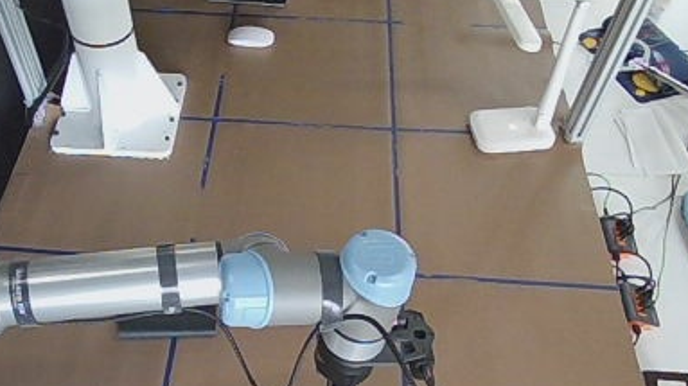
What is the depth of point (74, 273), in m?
0.74
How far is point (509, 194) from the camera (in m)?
1.36
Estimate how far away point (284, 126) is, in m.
1.47
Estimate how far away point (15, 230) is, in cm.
129.8
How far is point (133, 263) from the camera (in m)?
0.75
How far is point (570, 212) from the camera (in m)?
1.32
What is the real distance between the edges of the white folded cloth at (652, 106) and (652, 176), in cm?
21.7
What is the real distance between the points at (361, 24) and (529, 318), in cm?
92.1
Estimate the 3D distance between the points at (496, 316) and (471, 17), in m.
0.92
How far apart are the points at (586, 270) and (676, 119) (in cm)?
67.4
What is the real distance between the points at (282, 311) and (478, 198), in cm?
83.3
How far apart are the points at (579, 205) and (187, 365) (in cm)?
84.4
